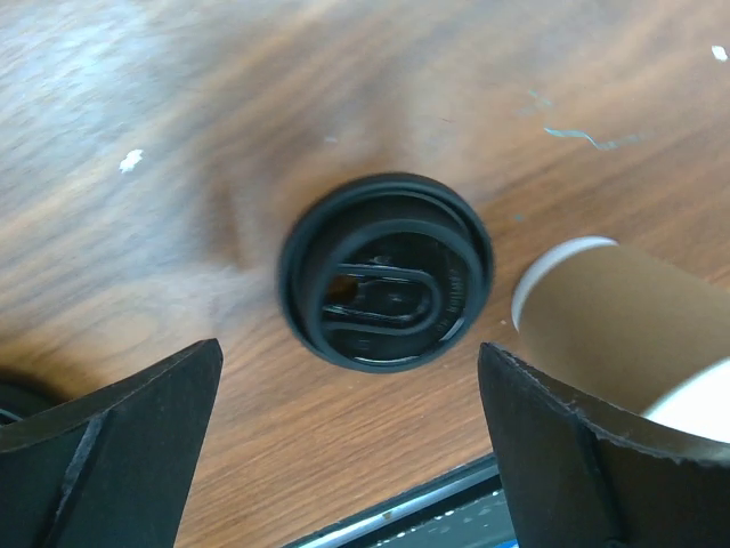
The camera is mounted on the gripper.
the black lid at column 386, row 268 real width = 3.5 inches
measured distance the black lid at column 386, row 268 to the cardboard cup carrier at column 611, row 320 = 3.1 inches
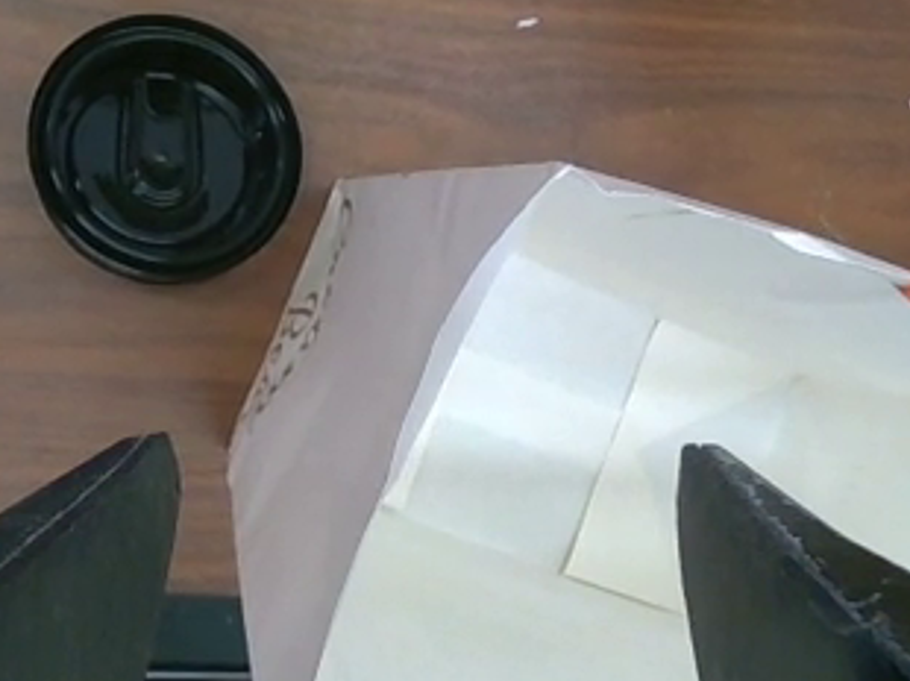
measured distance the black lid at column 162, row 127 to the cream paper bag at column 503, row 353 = 6.0 inches
